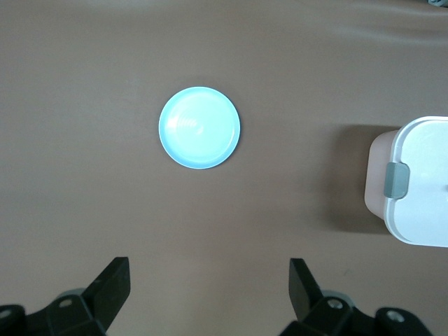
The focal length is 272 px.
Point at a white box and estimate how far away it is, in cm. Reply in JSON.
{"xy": [420, 182], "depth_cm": 48.7}
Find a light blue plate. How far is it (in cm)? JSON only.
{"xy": [201, 128], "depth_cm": 62.6}
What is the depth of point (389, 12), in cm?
60.3
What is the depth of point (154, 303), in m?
0.680
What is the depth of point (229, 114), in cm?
61.8
